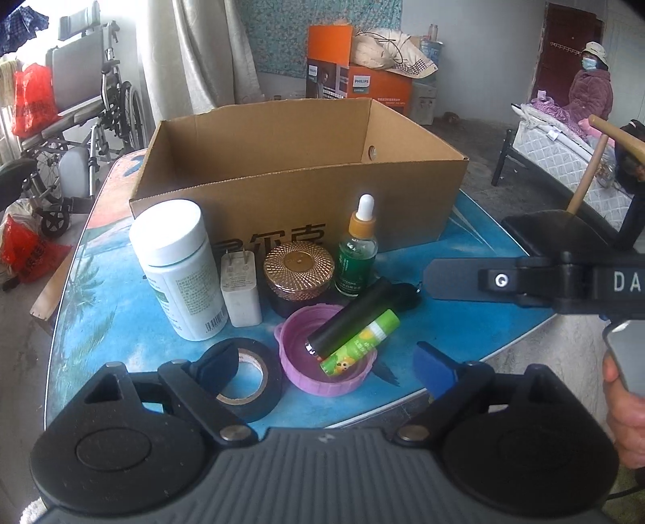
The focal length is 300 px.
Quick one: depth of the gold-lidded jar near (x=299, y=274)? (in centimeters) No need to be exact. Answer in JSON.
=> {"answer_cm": 24}
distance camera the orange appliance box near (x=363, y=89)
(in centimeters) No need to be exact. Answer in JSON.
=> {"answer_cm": 130}
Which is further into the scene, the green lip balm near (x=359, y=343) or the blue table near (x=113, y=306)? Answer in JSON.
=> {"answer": "blue table"}
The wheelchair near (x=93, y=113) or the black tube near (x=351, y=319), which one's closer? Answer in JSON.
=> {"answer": "black tube"}
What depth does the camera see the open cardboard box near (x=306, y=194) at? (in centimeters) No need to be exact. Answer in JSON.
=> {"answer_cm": 24}
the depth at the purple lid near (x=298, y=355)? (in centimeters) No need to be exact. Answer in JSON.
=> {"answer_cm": 22}
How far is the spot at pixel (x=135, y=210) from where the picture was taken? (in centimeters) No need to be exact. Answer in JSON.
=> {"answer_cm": 19}
